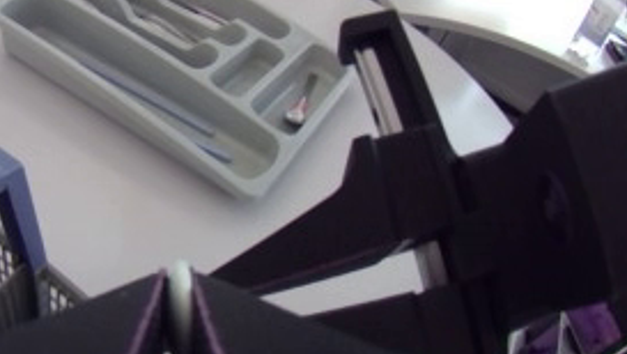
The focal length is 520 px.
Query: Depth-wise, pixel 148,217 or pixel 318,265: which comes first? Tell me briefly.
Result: Going with pixel 318,265.
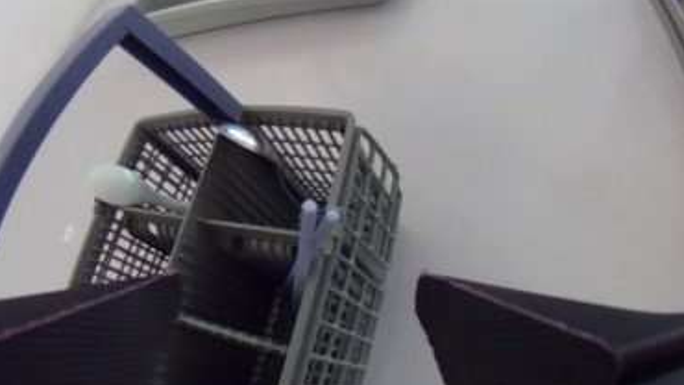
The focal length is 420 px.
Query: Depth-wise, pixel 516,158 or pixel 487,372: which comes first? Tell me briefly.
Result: Going with pixel 487,372.
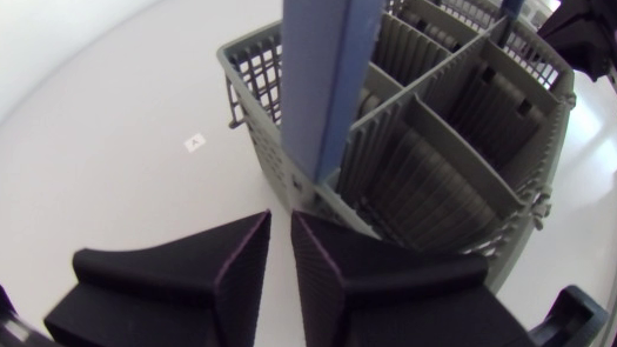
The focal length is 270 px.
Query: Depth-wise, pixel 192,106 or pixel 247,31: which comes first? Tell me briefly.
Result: Going with pixel 192,106.
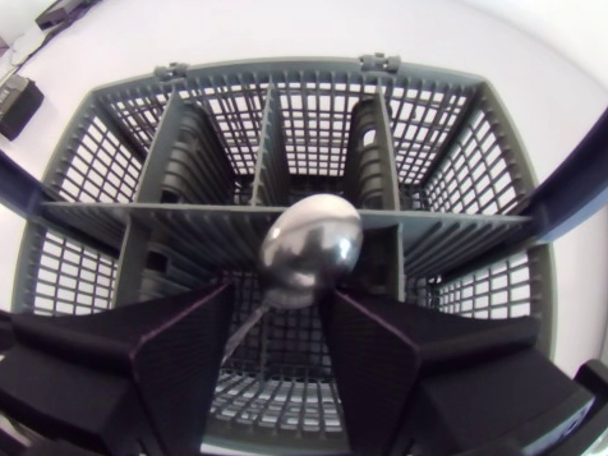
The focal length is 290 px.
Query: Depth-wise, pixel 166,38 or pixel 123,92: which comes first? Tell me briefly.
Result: Going with pixel 123,92.
